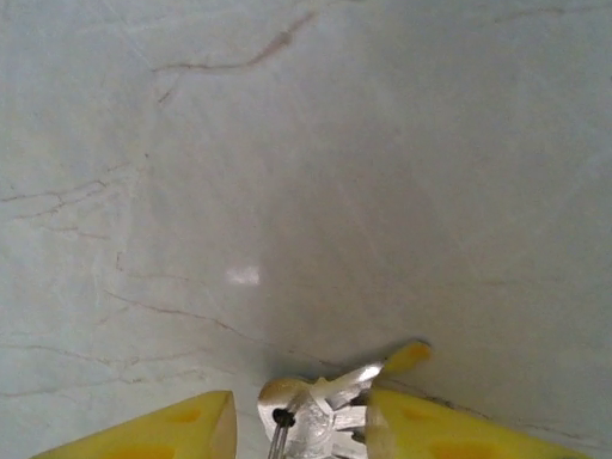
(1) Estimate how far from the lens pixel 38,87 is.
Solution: About 0.088 m from the camera.
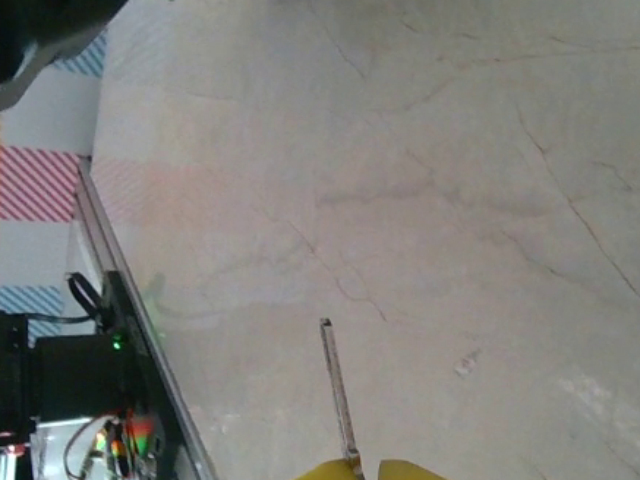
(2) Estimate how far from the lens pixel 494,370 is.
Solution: About 0.147 m from the camera.
